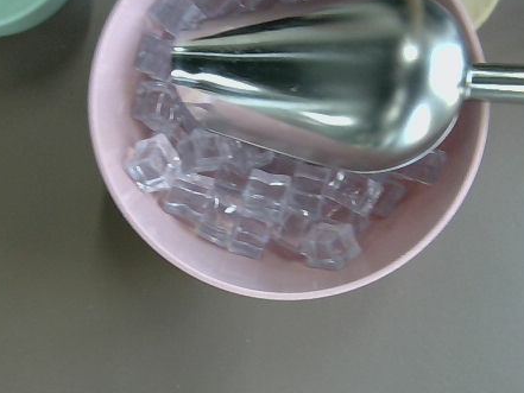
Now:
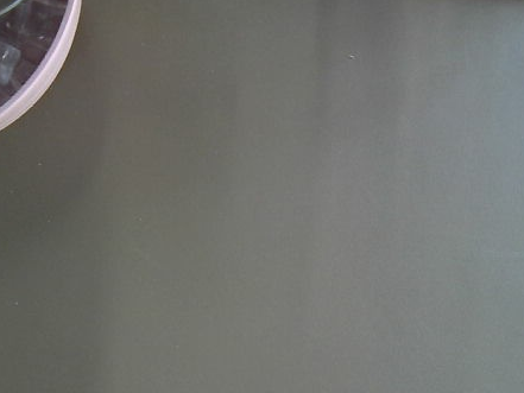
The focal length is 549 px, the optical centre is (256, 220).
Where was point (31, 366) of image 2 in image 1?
out of view
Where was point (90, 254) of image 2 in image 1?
[394, 367]
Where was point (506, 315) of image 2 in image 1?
out of view
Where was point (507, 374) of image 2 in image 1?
out of view
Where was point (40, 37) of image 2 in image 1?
[413, 179]
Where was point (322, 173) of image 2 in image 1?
out of view
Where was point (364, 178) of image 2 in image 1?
out of view
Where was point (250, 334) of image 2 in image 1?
out of view
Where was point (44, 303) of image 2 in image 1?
out of view
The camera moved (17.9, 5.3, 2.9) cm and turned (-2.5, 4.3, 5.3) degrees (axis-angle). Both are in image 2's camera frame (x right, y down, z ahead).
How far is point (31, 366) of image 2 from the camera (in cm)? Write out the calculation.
In image 1: out of view, so can't triangulate
Depth: about 34.9 cm
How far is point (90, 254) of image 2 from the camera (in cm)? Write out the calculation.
In image 1: (394, 367)
Lens distortion: small
With the camera's turn undone = (394, 367) rotated by (2.5, -4.3, -5.3) degrees = (361, 328)
Disparity in x = 361 - 90 = 271 px
Pixels from centre = 361 - 256 = 105 px
Depth = (focal length * move right - pixels from centre * move ahead) / disparity = (549 * 17.9 - 105 * 2.9) / 271 = (9827.1 - 304.5) / 271 = 9522.6 / 271 = 35.1 cm
